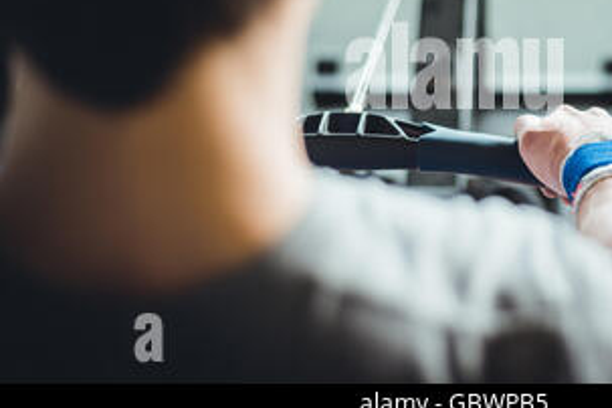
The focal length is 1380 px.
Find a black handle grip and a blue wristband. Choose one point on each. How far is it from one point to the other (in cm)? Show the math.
Black handle grip: pixel (473, 156), depth ≈ 121.3 cm
Blue wristband: pixel (598, 160), depth ≈ 107.6 cm
Offset in the image plane ≈ 9.6 cm
Depth offset = 121.3 − 107.6 = 13.7 cm
Straight-line distance = √(offset in the image plane² + depth offset²) = √(9.6² + 13.7²) = 16.7 cm
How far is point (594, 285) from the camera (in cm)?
81.2
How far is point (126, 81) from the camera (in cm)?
76.0
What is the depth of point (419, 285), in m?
0.80
